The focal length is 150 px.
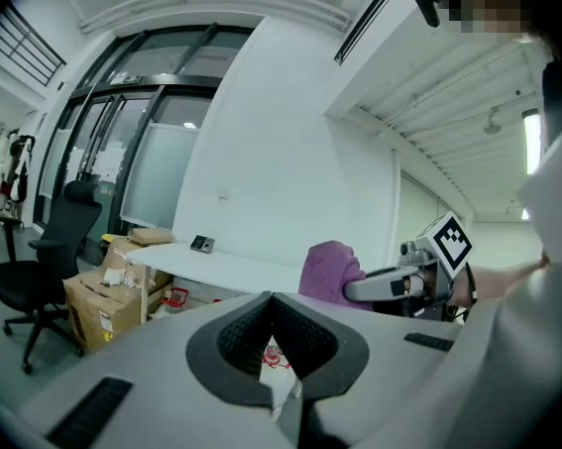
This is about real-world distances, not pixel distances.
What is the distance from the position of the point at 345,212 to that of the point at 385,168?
952 mm

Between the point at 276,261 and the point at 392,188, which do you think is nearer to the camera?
the point at 276,261

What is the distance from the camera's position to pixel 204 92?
4.685 ft

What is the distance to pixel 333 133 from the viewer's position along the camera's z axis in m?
1.498

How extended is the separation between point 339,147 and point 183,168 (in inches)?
69.56

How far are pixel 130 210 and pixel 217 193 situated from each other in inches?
47.90

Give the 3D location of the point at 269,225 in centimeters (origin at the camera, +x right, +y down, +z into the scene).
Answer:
(-10.5, 0.9, 131.3)

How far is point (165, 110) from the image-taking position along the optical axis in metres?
1.366

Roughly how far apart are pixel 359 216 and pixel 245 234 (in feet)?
4.047

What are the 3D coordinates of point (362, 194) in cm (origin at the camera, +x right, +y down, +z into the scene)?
(93.1, -33.6, 159.5)

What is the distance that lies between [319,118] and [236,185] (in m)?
1.210

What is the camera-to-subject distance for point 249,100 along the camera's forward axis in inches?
50.01

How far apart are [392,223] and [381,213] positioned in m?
0.230

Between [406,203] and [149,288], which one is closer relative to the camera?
[149,288]

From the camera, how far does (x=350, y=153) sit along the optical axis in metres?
1.556

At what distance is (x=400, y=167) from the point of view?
196.3cm

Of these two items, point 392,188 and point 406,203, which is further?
point 406,203

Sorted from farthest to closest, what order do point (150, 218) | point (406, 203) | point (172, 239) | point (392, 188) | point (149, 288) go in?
point (406, 203) → point (392, 188) → point (150, 218) → point (172, 239) → point (149, 288)

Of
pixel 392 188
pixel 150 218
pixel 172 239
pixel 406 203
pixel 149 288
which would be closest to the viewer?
pixel 149 288

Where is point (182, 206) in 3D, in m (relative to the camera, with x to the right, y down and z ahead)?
(-0.834, -0.153, 1.117)

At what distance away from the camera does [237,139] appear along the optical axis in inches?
49.15

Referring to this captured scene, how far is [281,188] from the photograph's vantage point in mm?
1346

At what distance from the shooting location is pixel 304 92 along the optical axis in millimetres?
1416
